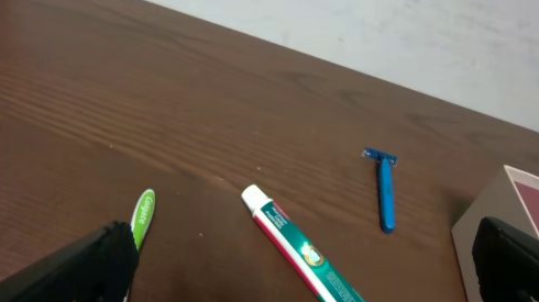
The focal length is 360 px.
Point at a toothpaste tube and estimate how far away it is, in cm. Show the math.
Position in the image: (327, 282)
Edge pixels: (291, 263), (312, 244)
Size in pixels = sqrt((312 - 291)^2 + (263 - 244)^2) = 28 px
True size ≈ 2.1 cm
Depth = focal length * true size / size in pixels = 360 * 2.1 / 28 = 27.0 cm
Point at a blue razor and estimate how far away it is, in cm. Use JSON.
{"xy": [387, 159], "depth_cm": 40.3}
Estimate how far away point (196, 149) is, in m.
0.348
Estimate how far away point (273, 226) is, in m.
0.277
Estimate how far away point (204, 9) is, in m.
0.602
